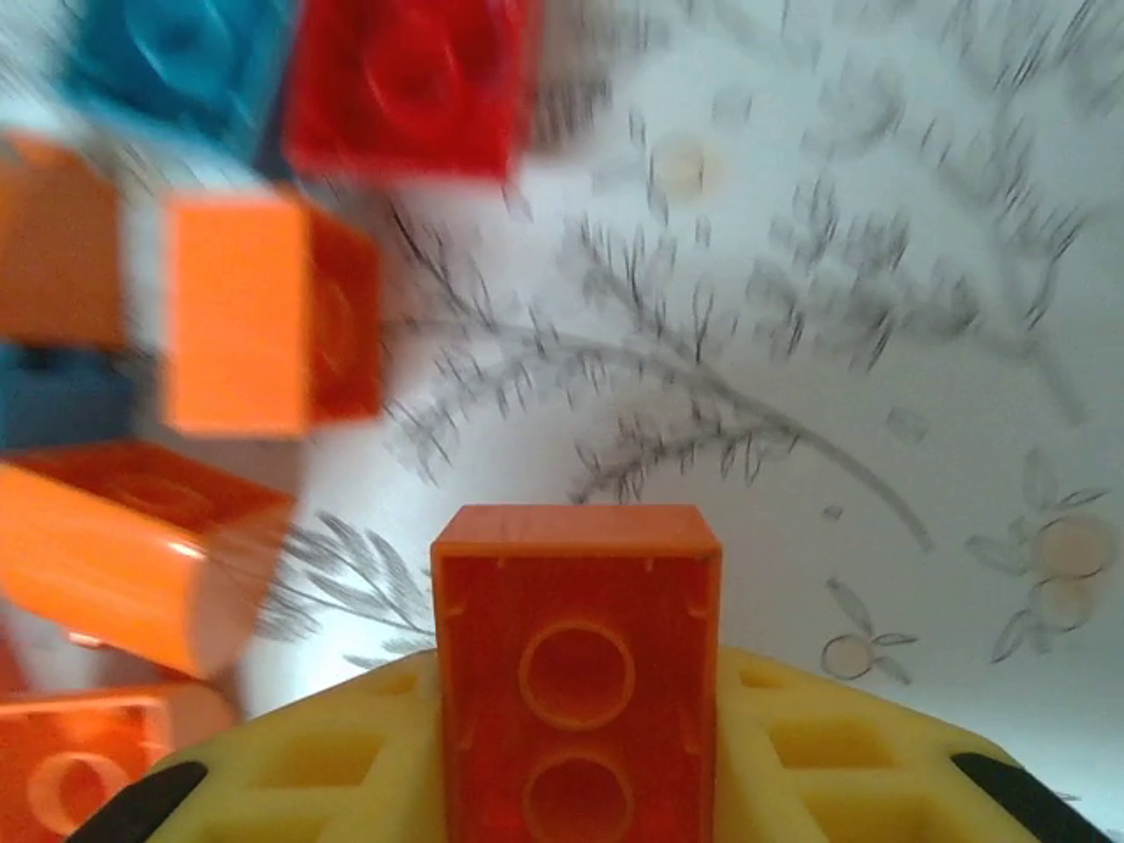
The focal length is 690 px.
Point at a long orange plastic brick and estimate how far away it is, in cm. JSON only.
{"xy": [274, 281], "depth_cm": 8.9}
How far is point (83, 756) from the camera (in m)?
0.104
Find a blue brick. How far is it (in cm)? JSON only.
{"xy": [60, 396], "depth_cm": 10.8}
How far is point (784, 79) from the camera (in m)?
0.115
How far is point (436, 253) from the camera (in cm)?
11.9
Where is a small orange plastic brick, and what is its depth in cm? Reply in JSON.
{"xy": [580, 610], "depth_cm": 7.4}
